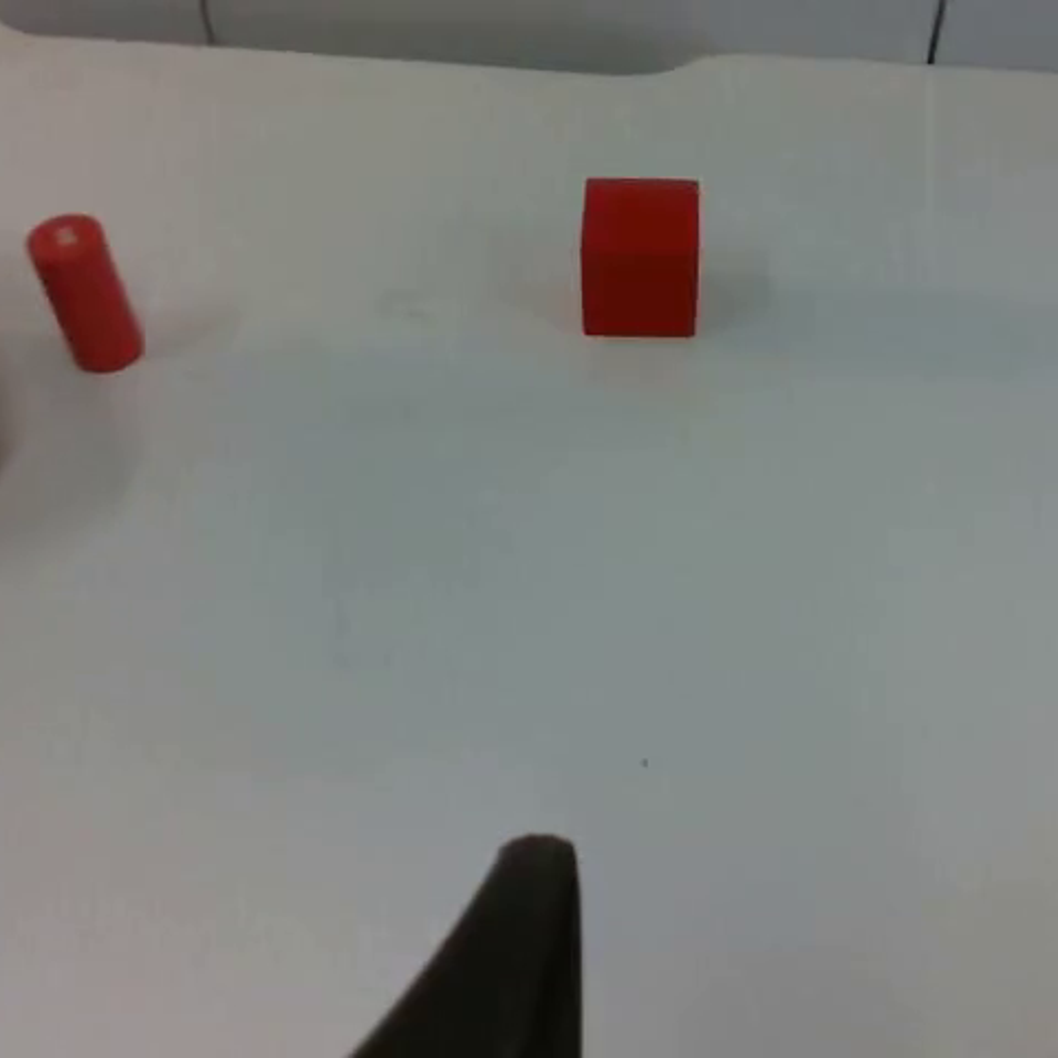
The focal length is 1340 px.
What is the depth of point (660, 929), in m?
0.405
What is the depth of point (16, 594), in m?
0.489
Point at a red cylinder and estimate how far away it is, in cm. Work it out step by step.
Pixel: (69, 247)
Edge pixels: (57, 219), (115, 369)
Size in the image = √((115 − 57)² + (369 − 219)²) = 161 px
Physical size ≈ 6.4 cm
Distance = focal length × physical size ÷ size in the image = 1340 × 6.4 ÷ 161 = 53.3 cm
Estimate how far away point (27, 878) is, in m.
0.416
